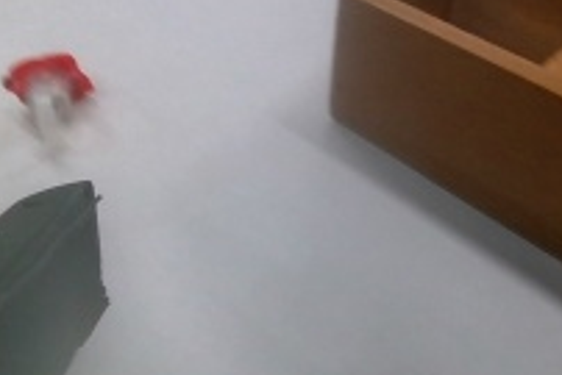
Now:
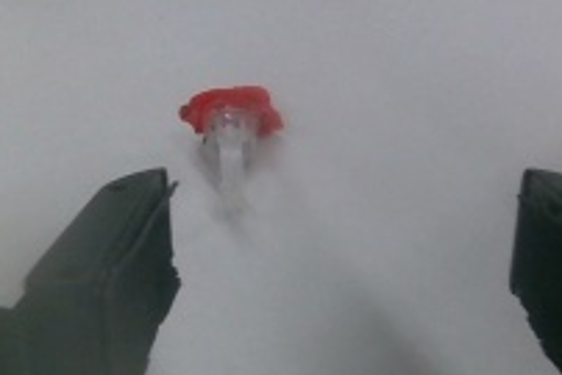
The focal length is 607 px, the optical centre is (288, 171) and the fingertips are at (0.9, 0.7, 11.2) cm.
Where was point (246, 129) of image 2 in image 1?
[59, 89]
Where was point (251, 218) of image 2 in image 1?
[72, 155]
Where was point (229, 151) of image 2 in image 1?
[40, 98]
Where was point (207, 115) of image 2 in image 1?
[26, 83]
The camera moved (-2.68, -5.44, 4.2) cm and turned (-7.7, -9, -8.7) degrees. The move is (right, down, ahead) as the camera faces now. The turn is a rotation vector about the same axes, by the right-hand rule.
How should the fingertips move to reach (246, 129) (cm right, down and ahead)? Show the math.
Match in image 1: (59, 89)
Lens distortion: small
With the camera's turn undone = (59, 89) rotated by (7.7, 9, 8.7) degrees = (178, -17)
Shift in y = -17 − 129 = -146 px
Pixels from centre = -17 − 171 = -188 px
Depth = (focal length × move down − pixels from centre × move ahead) / shift = (607 × (-5.44) − (-188) × 4.2) / (-146) = (-3302.08 − (-789.6)) / (-146) = -2512.48 / (-146) = 17.2 cm
Right of the camera = (x − centre x) × depth / focal length = (246 − 288) × 17.2 / 607 = -1.2 cm
Down from the camera = (y − centre y) × depth / focal length = (129 − 171) × 17.2 / 607 = -1.2 cm
Offset = (right, down, depth) − fingertips = (-1.2, -1.2, 17.2) − (0.9, 0.7, 11.2) = (-2.1, -1.9, 6.0) cm
Between the fingers? no
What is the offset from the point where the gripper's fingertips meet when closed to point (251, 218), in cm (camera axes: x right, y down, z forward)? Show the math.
Match in image 1: (72, 155)
Lens distortion: small
With the camera's turn undone = (72, 155) rotated by (7.7, 9, 8.7) degrees = (183, 50)
Shift in y = 50 − 218 = -168 px
Pixels from centre = 50 − 171 = -121 px
Depth = (focal length × move down − pixels from centre × move ahead) / shift = (607 × (-5.44) − (-121) × 4.2) / (-168) = (-3302.08 − (-508.2)) / (-168) = -2793.88 / (-168) = 16.6 cm
Right of the camera = (x − centre x) × depth / focal length = (251 − 288) × 16.6 / 607 = -1.0 cm
Down from the camera = (y − centre y) × depth / focal length = (218 − 171) × 16.6 / 607 = 1.3 cm
Offset = (right, down, depth) − fingertips = (-1.0, 1.3, 16.6) − (0.9, 0.7, 11.2) = (-1.9, 0.6, 5.4) cm
Between the fingers? no
